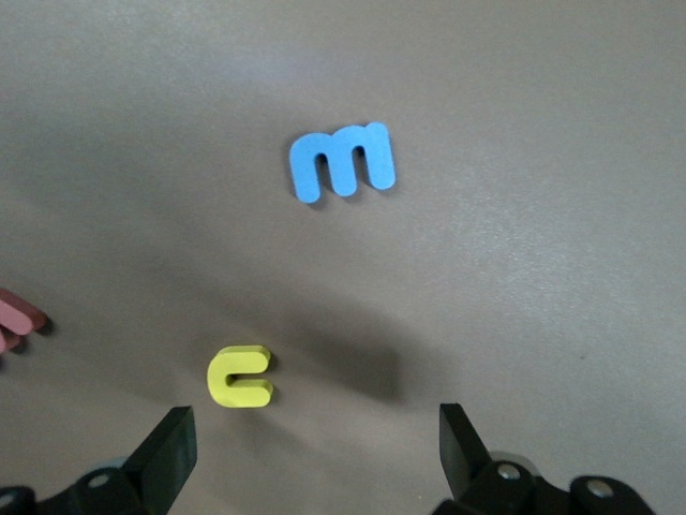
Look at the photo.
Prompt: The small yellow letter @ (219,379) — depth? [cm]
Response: 16.3 cm.

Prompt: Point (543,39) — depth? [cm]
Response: 15.0 cm.

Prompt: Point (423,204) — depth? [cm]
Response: 16.0 cm.

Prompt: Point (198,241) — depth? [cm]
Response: 16.1 cm.

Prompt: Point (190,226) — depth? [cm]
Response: 16.0 cm.

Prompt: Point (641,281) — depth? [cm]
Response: 16.5 cm.

